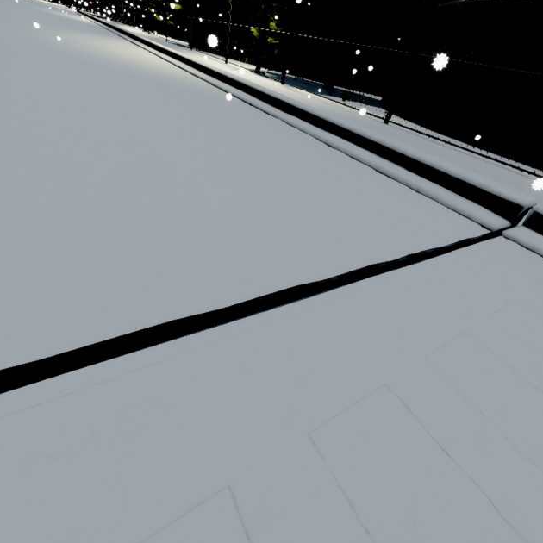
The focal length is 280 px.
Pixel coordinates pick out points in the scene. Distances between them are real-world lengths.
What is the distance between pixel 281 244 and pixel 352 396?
1.03m

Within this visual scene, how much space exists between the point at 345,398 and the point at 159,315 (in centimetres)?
81

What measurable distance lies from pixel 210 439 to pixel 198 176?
2.08m

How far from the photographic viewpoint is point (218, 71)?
299 inches

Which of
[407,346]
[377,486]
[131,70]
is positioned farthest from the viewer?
[131,70]

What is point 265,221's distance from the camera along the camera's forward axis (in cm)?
199

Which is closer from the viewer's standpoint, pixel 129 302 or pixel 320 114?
pixel 129 302

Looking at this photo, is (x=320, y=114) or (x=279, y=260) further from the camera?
(x=320, y=114)

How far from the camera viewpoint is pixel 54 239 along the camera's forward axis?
1410 mm

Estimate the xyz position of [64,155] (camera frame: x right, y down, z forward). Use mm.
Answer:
(-1629, -911, 2179)

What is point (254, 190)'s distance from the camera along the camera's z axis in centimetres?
237

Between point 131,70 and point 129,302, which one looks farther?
point 131,70

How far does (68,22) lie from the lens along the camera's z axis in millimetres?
15511

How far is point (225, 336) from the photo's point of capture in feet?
3.78

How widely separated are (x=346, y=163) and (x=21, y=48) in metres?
7.18

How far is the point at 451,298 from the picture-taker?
1.70m

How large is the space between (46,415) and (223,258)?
3.19 ft

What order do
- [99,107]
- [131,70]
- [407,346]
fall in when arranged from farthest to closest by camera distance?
1. [131,70]
2. [99,107]
3. [407,346]

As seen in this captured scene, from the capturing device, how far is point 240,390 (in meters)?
0.98

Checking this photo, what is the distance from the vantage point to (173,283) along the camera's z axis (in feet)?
4.32

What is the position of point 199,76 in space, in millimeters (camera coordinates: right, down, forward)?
(-2010, -5458, 7724)

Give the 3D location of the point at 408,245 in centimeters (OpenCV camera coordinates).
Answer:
(107, -21, 215)

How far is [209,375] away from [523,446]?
1.22 metres
